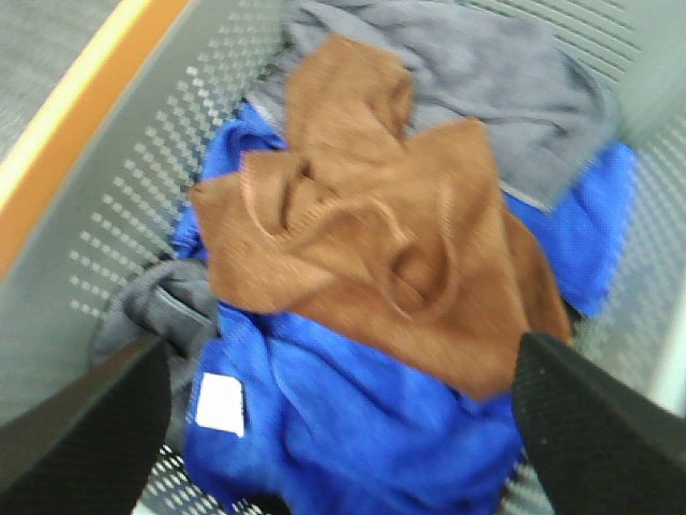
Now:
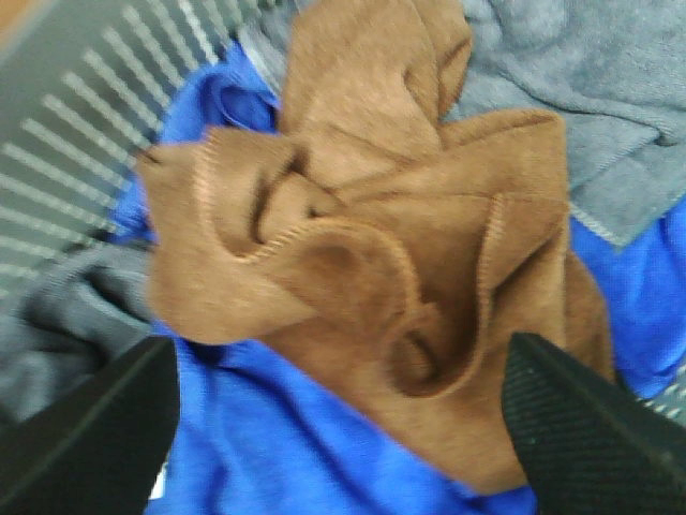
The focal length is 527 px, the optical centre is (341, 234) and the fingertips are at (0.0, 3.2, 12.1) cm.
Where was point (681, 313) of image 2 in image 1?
[602, 251]
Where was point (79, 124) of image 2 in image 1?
[143, 180]
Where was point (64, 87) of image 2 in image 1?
[135, 153]
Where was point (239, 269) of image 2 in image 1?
[277, 252]
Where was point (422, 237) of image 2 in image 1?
[399, 210]
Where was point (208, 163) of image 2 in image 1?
[249, 173]
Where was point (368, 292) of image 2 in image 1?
[370, 249]
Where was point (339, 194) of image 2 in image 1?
[337, 191]
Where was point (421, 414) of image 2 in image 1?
[425, 342]
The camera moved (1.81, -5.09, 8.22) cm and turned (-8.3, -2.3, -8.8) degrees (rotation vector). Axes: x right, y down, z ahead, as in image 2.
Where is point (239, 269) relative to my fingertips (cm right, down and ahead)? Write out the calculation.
In image 1: (277, 252)
Lens distortion: small
Without the rotation = (277, 252) rotated by (8.3, 2.3, 8.8) degrees = (302, 167)
Disparity in y = 167 - 269 = -102 px
Pixels from centre = 167 - 234 = -67 px
Depth = (focal length * move down - pixels from centre * move ahead) / disparity = (527 * (-5.09) - (-67) * 8.22) / (-102) = (-2682.43 - (-550.74)) / (-102) = -2131.69 / (-102) = 20.9 cm
Right of the camera = (x - centre x) * depth / focal length = (239 - 341) * 20.9 / 527 = -4.0 cm
Down from the camera = (y - centre y) * depth / focal length = (269 - 234) * 20.9 / 527 = 1.4 cm
From the fingertips = (right, down, depth) - fingertips = (-4.0, 1.4, 20.9) - (0.0, 3.2, 12.1) = (-4.0, -1.8, 8.8) cm
Would closing now pinch that exact spot? no
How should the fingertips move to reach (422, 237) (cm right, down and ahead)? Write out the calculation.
In image 1: (399, 210)
Lens distortion: small
Without the rotation = (399, 210) rotated by (8.3, 2.3, 8.8) degrees = (431, 143)
Disparity in y = 143 - 237 = -94 px
Pixels from centre = 143 - 234 = -91 px
Depth = (focal length * move down - pixels from centre * move ahead) / disparity = (527 * (-5.09) - (-91) * 8.22) / (-94) = (-2682.43 - (-748.02)) / (-94) = -1934.41 / (-94) = 20.6 cm
Right of the camera = (x - centre x) * depth / focal length = (422 - 341) * 20.6 / 527 = 3.2 cm
Down from the camera = (y - centre y) * depth / focal length = (237 - 234) * 20.6 / 527 = 0.1 cm
From the fingertips = (right, down, depth) - fingertips = (3.2, 0.1, 20.6) - (0.0, 3.2, 12.1) = (3.2, -3.1, 8.5) cm
Would closing now pinch that exact spot? no
